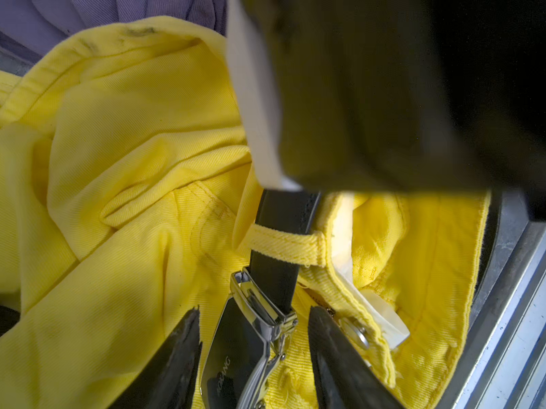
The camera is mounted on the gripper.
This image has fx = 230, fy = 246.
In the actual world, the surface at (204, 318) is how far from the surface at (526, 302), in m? roughly 0.299m
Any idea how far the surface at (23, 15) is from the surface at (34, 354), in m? It comes to 0.242m.
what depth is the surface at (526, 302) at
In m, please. Approximately 0.240m.
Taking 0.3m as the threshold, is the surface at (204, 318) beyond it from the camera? No
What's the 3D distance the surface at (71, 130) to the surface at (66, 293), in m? About 0.097m apart.
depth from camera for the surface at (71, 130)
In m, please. Close to 0.141m.
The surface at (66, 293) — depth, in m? Depth: 0.126m.
